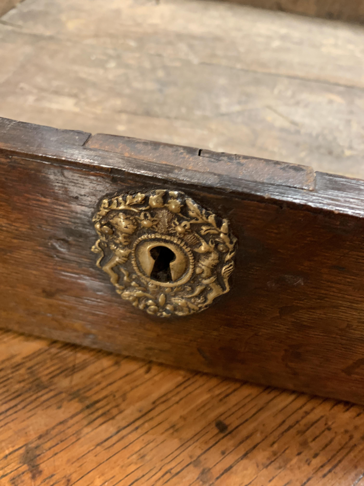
The z-distance from the camera to the floral wreath brass ornament is 19.4 centimetres.
From where the picture was taken, the keyhole is about 19.5 centimetres away.
Along the camera's viewing axis, the surface at [298, 103] is 23.4 centimetres out.
The distance from the camera to the surface at [196, 183] is 16.7 centimetres.
